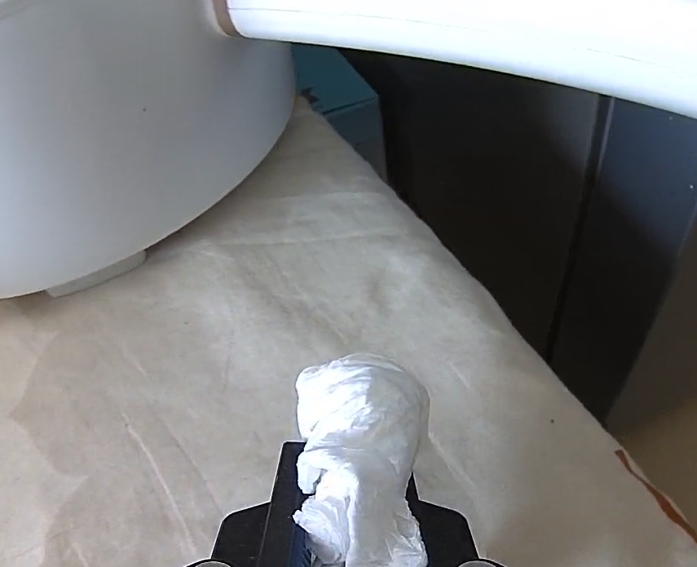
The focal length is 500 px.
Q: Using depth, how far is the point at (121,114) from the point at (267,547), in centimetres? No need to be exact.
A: about 14 centimeters
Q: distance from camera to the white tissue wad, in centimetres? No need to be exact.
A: about 10 centimeters
